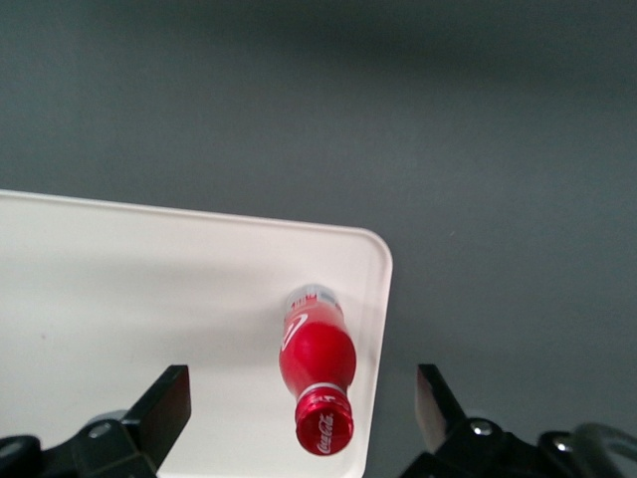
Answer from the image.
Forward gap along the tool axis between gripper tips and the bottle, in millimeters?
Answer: Approximately 43 millimeters.
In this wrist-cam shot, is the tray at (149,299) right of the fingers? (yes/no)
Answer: No.
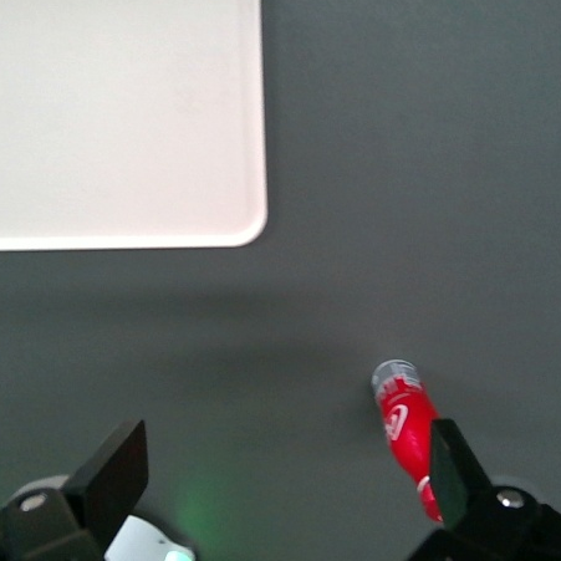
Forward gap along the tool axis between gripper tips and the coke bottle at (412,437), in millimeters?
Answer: Approximately 225 millimeters.
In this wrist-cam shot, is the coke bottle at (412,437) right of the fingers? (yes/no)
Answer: Yes.
